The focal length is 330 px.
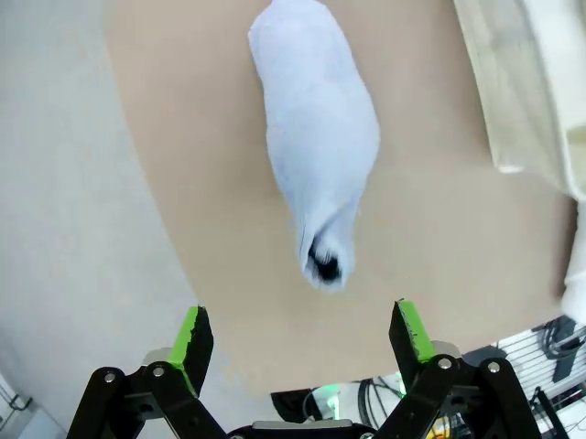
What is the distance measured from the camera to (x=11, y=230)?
57.80 inches

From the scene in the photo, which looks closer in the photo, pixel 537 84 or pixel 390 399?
pixel 537 84

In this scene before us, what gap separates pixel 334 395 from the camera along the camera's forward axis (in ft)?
2.072

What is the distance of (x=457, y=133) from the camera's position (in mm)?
318

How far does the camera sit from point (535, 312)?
0.394 meters

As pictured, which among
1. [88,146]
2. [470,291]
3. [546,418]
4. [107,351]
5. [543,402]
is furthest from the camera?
[107,351]

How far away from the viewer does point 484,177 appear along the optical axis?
1.089 ft

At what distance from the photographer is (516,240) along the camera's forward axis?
1.166 ft

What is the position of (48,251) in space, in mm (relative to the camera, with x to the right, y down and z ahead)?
(-1343, 155, 1489)

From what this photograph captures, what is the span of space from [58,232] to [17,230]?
37.7 cm

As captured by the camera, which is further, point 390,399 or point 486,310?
point 390,399

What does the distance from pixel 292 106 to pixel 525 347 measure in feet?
2.464

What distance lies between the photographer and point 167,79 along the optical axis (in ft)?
1.054

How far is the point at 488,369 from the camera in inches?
3.44

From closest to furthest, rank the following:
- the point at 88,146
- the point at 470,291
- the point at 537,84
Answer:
the point at 537,84, the point at 470,291, the point at 88,146

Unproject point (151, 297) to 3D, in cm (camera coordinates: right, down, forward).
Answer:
(-69.7, 36.7, 152.4)

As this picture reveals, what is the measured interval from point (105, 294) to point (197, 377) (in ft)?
5.736

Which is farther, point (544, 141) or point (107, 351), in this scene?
point (107, 351)

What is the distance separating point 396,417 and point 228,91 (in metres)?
0.325

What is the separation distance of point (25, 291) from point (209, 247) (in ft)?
6.928

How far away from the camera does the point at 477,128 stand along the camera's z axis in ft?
1.027

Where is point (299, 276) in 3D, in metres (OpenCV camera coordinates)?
(0.009, 0.063, 0.396)

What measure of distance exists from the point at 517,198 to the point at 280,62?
31.3 cm
